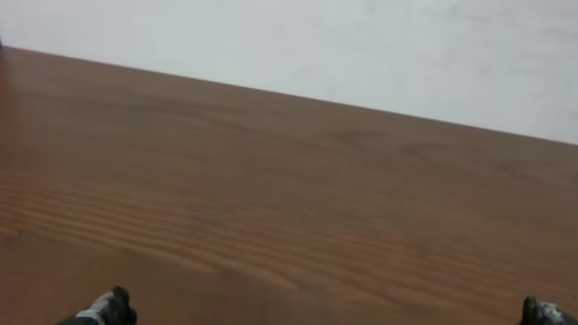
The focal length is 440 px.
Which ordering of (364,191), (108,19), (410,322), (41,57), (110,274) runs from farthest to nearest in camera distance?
1. (41,57)
2. (108,19)
3. (364,191)
4. (110,274)
5. (410,322)

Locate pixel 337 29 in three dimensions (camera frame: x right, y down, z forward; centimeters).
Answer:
(6.4, -17.2, 56.9)

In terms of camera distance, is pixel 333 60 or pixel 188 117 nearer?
pixel 188 117

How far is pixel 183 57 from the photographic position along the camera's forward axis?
0.635 meters

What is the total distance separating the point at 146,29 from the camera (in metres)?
0.626

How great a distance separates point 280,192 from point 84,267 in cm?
17.5

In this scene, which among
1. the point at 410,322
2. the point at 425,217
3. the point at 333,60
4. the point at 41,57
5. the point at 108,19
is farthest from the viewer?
the point at 41,57

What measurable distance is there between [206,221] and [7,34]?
0.508 m

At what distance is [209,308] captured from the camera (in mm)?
302

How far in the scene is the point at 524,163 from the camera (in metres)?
0.517

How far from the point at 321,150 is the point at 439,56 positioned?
209 millimetres

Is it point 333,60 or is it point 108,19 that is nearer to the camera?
point 333,60

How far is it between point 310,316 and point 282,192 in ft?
0.484

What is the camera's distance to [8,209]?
377 millimetres

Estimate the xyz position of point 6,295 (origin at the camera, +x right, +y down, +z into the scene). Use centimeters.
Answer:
(-18.3, 8.7, 30.1)

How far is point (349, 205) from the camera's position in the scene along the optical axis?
0.415m

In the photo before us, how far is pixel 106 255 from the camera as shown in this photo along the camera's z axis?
1.113 ft

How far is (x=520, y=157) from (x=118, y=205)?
459 mm

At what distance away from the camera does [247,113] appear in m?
0.568

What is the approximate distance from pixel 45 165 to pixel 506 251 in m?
0.432

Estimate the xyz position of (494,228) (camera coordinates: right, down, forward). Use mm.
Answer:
(195, 62, 399)

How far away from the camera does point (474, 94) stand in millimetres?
571

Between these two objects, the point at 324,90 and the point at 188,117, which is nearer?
the point at 188,117
